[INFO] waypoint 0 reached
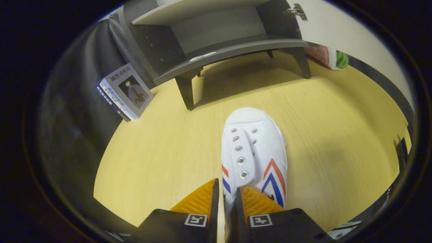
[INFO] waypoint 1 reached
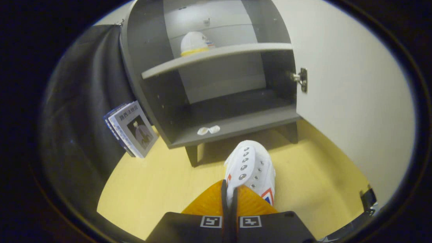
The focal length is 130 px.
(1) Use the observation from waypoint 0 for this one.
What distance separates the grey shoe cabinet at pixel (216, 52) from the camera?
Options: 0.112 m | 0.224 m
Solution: 0.224 m
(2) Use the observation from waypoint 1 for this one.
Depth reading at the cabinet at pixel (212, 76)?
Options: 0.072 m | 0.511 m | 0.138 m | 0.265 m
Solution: 0.511 m
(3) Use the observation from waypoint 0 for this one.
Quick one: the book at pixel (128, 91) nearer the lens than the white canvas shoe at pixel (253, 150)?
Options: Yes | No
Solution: No
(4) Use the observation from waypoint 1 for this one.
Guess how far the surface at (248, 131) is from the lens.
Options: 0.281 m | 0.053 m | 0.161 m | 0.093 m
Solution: 0.281 m
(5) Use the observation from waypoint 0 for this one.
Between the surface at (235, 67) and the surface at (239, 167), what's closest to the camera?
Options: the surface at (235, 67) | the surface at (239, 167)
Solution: the surface at (239, 167)
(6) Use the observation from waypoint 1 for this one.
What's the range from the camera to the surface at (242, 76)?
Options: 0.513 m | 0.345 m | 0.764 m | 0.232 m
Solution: 0.513 m
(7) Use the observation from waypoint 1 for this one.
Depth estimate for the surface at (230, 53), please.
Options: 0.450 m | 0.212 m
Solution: 0.212 m
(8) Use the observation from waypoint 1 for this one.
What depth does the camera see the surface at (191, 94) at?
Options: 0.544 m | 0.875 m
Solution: 0.544 m
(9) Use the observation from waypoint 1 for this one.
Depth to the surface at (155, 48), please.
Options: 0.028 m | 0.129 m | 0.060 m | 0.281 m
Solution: 0.281 m
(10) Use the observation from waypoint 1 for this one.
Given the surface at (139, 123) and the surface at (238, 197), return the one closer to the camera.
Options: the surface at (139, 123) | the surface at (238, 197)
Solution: the surface at (238, 197)
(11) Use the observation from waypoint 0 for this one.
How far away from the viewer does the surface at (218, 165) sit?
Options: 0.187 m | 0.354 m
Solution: 0.187 m
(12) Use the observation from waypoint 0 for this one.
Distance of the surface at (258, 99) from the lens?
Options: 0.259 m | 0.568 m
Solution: 0.259 m
